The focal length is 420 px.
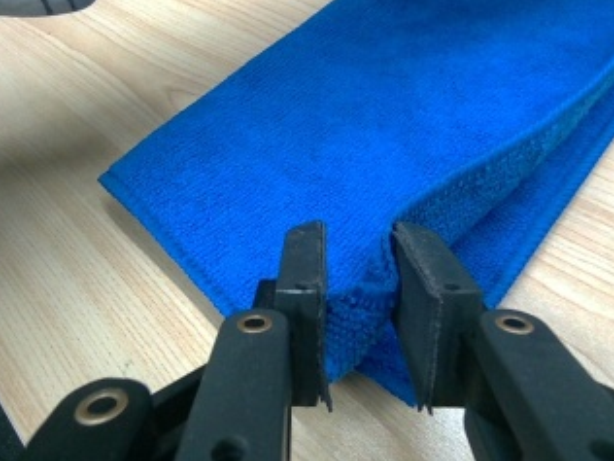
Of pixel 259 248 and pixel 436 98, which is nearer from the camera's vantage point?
pixel 259 248

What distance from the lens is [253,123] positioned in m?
0.18

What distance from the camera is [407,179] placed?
155 mm

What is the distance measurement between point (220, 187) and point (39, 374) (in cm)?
8.9

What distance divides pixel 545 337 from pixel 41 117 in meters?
0.25

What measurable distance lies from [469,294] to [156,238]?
12.2 centimetres

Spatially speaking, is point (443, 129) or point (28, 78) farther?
point (28, 78)

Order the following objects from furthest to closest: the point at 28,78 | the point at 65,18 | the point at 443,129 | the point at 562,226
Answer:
the point at 65,18 > the point at 28,78 > the point at 443,129 > the point at 562,226

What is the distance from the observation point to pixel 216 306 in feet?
0.45

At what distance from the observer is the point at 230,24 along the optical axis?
241 millimetres

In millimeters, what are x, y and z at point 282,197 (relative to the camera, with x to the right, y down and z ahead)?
(-9, -12, 160)

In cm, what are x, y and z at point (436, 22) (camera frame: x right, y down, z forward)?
(6.3, -10.1, 20.2)

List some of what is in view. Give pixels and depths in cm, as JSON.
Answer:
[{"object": "cloth", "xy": [453, 104], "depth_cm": 17.4}]

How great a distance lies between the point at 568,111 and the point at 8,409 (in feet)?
0.70

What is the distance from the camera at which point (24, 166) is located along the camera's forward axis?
20.4cm

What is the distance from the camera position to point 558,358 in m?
0.06

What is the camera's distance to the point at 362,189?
155 millimetres

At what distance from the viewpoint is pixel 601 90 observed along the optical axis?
0.524ft
